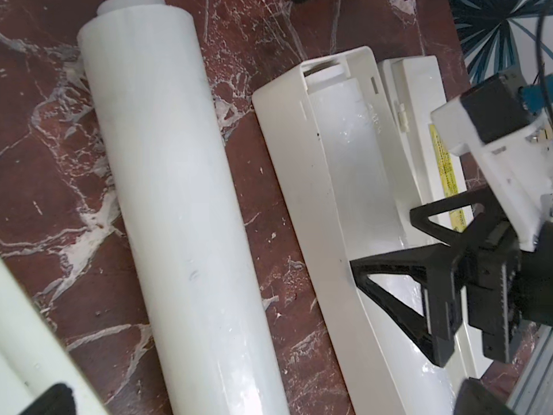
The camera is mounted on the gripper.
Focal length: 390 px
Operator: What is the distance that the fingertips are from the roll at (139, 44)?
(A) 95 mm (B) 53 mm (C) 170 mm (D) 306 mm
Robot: (C)
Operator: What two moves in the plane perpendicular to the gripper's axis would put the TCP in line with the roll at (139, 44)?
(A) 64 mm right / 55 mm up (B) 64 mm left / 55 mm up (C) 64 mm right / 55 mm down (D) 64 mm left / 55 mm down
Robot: (B)
